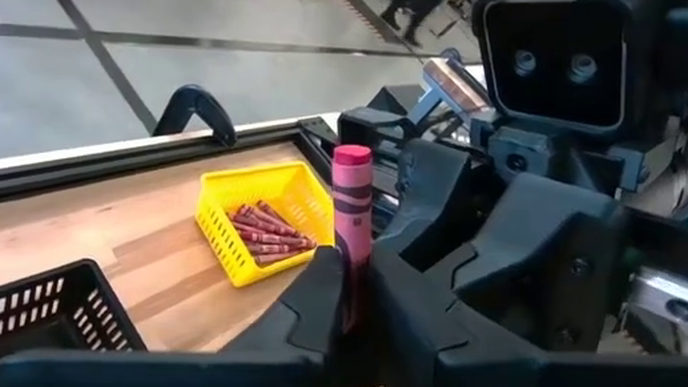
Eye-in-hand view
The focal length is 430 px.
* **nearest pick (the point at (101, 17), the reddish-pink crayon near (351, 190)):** reddish-pink crayon near (351, 190)
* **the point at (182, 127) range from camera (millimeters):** 537
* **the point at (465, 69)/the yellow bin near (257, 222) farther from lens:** point at (465, 69)
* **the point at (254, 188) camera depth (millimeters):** 483
